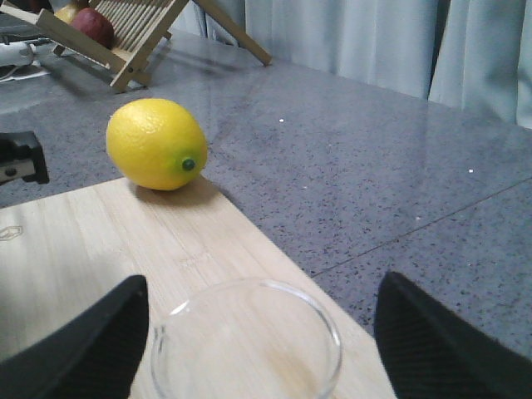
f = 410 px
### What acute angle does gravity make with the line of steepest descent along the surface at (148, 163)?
Around 3°.

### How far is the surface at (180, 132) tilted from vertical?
Around 47°.

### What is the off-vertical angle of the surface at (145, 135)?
Around 44°.

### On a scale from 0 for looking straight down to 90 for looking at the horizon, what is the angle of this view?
Around 60°.

